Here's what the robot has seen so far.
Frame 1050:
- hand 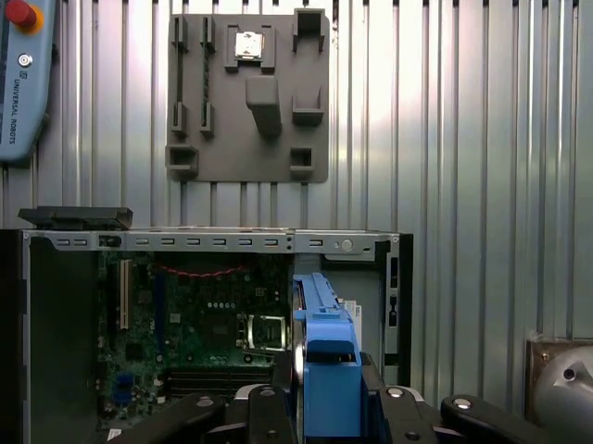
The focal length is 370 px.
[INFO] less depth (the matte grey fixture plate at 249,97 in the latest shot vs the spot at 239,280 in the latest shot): The matte grey fixture plate at 249,97 in the latest shot
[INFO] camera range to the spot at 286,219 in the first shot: 48.4 cm
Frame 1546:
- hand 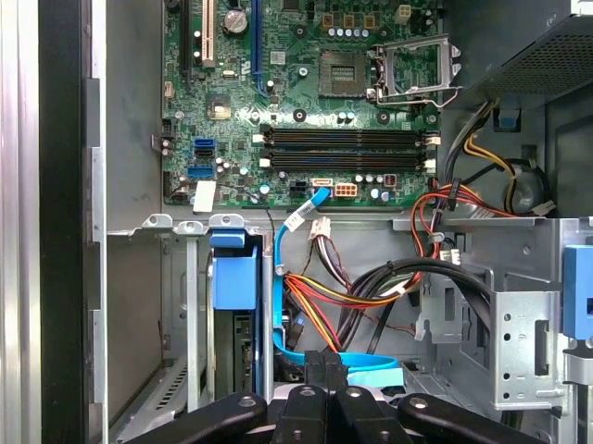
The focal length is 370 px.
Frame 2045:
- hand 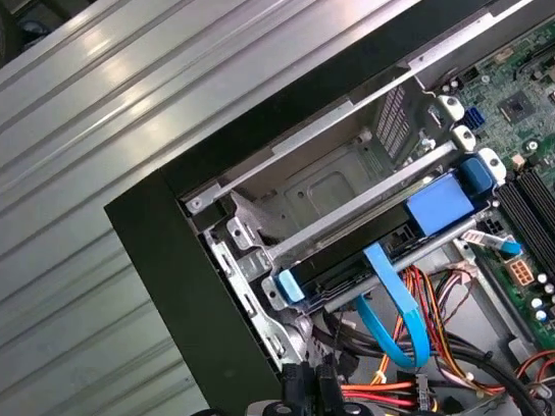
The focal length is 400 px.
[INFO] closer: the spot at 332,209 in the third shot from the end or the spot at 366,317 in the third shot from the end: The spot at 366,317 in the third shot from the end
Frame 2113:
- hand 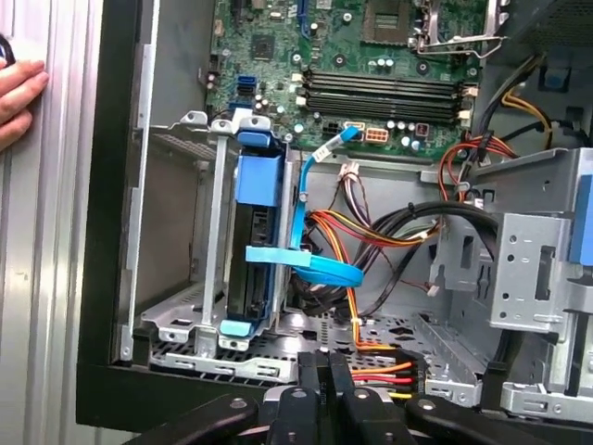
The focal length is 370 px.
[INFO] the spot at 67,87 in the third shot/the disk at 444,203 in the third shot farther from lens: The spot at 67,87 in the third shot
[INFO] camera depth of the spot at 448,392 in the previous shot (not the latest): 32.3 cm
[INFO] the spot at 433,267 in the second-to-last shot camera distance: 33.6 cm
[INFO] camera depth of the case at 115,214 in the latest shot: 19.2 cm
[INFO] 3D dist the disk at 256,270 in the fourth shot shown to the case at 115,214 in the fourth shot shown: 8.0 cm
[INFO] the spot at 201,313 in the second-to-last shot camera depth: 18.9 cm
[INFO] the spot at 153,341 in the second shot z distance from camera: 29.7 cm
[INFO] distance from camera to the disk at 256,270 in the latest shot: 20.8 cm
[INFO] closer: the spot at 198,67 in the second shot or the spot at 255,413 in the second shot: The spot at 255,413 in the second shot
